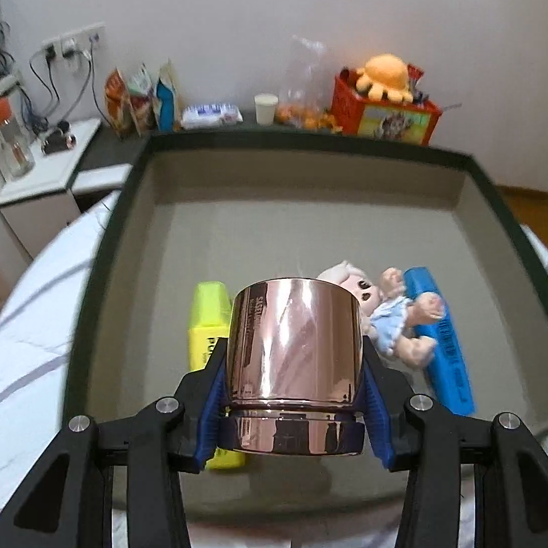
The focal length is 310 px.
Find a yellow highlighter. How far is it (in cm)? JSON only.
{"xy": [210, 317], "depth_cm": 16.1}
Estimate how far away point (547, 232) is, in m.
1.484
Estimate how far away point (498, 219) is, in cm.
20.8
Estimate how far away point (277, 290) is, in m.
0.093
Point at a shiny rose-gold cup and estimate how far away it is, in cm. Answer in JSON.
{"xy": [293, 362], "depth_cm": 8.2}
